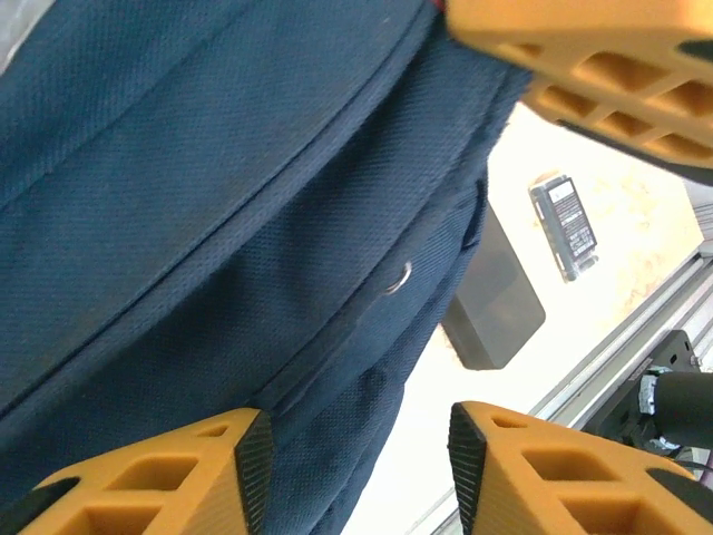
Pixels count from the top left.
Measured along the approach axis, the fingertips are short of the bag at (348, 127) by 1.5 cm.
